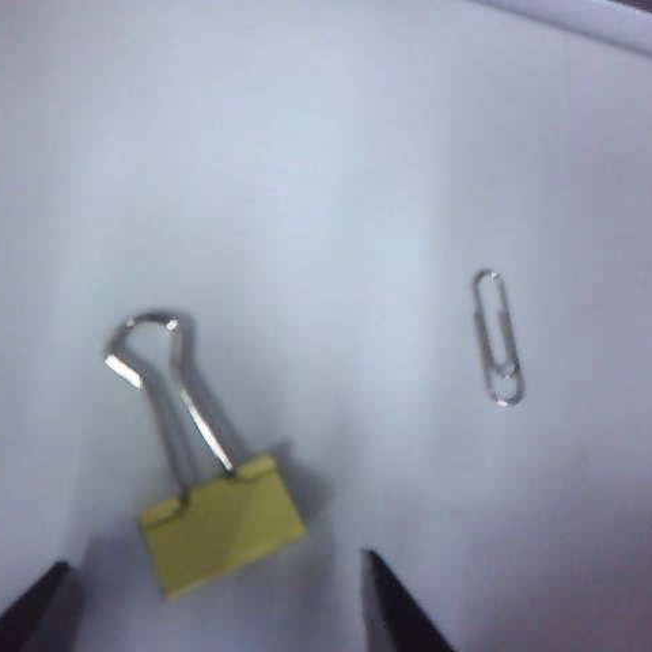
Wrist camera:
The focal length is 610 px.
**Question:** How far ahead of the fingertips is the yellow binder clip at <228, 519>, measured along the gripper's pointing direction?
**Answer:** That'd be 12 millimetres.

